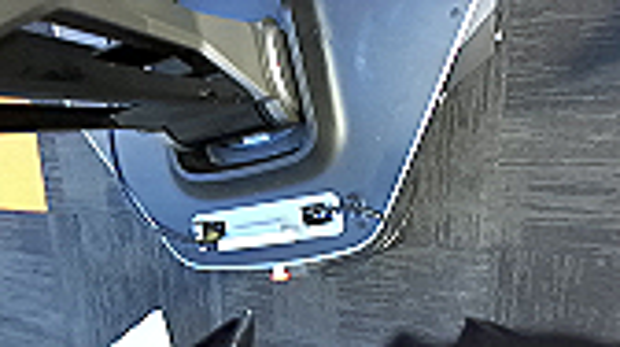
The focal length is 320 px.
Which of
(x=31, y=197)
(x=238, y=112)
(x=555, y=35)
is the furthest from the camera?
(x=31, y=197)

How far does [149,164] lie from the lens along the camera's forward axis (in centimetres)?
49.0

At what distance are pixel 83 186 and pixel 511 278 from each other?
1.075m

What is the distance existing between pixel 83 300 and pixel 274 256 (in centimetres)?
89.7

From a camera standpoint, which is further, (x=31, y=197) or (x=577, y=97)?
(x=31, y=197)

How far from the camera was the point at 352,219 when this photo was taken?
397 mm

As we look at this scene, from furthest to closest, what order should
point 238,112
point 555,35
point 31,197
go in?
1. point 31,197
2. point 555,35
3. point 238,112

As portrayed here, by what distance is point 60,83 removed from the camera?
0.158 m

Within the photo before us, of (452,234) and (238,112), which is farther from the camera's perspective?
(452,234)

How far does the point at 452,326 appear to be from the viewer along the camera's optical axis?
0.651 metres

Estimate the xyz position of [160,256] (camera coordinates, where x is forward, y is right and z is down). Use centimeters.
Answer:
(86.1, -37.7, 21.5)

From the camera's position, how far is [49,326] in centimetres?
105.9

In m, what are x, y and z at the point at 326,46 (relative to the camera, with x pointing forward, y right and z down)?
(0.396, 0.031, -0.160)

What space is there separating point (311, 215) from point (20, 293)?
1.225m

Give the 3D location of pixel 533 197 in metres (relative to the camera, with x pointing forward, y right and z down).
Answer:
(0.574, 0.416, 0.038)

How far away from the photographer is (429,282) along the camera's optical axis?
0.651 meters

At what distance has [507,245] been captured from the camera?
59.8 centimetres

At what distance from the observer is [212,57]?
27.5 cm

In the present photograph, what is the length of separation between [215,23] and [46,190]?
0.986 meters

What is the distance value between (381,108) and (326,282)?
46.9cm

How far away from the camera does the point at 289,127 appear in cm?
45.6

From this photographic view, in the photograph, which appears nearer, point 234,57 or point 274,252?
point 234,57

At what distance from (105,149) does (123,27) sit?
0.382m
